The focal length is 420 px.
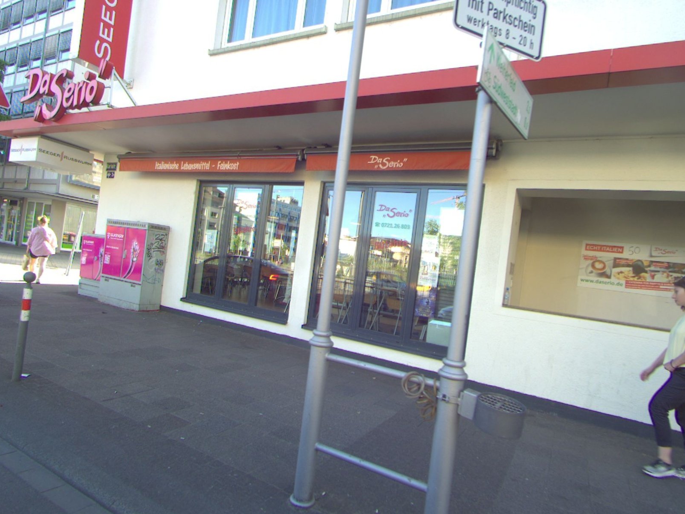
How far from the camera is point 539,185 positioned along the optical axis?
5433 mm

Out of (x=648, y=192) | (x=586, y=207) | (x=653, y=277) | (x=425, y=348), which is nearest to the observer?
(x=648, y=192)

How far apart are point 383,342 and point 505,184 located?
2728mm

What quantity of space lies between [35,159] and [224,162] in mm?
4675

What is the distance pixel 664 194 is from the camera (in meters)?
4.86

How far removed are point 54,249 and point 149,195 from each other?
4162mm

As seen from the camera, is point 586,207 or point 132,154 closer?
point 586,207

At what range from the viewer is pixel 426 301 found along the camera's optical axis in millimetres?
6122

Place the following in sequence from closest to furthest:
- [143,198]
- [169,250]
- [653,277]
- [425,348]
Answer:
1. [425,348]
2. [653,277]
3. [169,250]
4. [143,198]

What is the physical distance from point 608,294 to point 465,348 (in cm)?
271

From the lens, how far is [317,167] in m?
6.67

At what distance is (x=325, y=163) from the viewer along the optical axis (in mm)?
6601

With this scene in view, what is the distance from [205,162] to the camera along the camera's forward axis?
7.95 meters

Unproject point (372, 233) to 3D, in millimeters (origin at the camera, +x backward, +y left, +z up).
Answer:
(-17415, -1215, 933)

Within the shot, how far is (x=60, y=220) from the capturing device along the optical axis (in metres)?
25.4

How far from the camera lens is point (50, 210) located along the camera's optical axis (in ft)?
82.3

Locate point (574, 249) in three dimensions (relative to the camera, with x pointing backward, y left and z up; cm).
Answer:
(-698, -383, 12)

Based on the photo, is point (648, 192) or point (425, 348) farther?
point (425, 348)

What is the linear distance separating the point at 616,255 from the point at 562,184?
7.35 feet

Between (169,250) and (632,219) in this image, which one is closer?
(632,219)

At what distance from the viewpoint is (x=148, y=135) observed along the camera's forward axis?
799 centimetres

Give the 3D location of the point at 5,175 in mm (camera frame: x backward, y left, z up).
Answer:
(-28788, 22834, 5308)

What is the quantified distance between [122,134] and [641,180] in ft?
27.8
